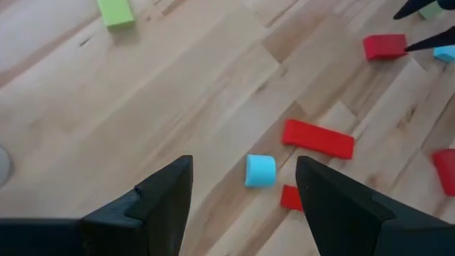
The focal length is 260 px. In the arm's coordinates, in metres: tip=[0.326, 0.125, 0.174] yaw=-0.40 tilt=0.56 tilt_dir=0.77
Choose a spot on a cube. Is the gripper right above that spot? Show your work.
Cube: at (447, 53)
Where the gripper would land: (195, 168)
Error right in the image ≈ 0.372 m
Error up in the image ≈ 0.166 m
Image right, in the arm's axes = (cos(yaw), sin(yaw)) = (cos(-0.40), sin(-0.40)) = (0.921, -0.389)
Image up, in the arm's axes = (-sin(yaw), cos(yaw)) = (0.389, 0.921)
Move = error right × image right + error up × image up = 0.372 × (0.921, -0.389) + 0.166 × (0.389, 0.921) = (0.407, 0.008) m
Goal = tip + move = (0.326, 0.125) + (0.407, 0.008) = (0.733, 0.133) m
Length of the move = √(0.407² + 0.008²) = 0.407 m
Lined up (within 0.02 m)? 0.407 ≥ 0.02, so no
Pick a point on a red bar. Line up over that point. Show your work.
Red bar: at (291, 200)
Where the gripper would land: (195, 168)
Error right in the image ≈ 0.108 m
Error up in the image ≈ -0.038 m
Image right, in the arm's axes = (cos(yaw), sin(yaw)) = (cos(-0.40), sin(-0.40)) = (0.921, -0.389)
Image up, in the arm's axes = (-sin(yaw), cos(yaw)) = (0.389, 0.921)
Move = error right × image right + error up × image up = 0.108 × (0.921, -0.389) + (-0.038) × (0.389, 0.921) = (0.085, -0.077) m
Goal = tip + move = (0.326, 0.125) + (0.085, -0.077) = (0.411, 0.048) m
Length of the move = √(0.085² + (-0.077)²) = 0.115 m
Already lined up (within 0.02 m)? 0.115 ≥ 0.02, so no
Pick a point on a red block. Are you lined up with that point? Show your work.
Red block: at (305, 136)
Where the gripper would land: (195, 168)
Error right in the image ≈ 0.130 m
Error up in the image ≈ 0.037 m
Image right, in the arm's axes = (cos(yaw), sin(yaw)) = (cos(-0.40), sin(-0.40)) = (0.921, -0.389)
Image up, in the arm's axes = (-sin(yaw), cos(yaw)) = (0.389, 0.921)
Move = error right × image right + error up × image up = 0.130 × (0.921, -0.389) + 0.037 × (0.389, 0.921) = (0.134, -0.016) m
Goal = tip + move = (0.326, 0.125) + (0.134, -0.016) = (0.460, 0.109) m
Length of the move = √(0.134² + (-0.016)²) = 0.135 m
Lined up (within 0.02 m)? 0.135 ≥ 0.02, so no
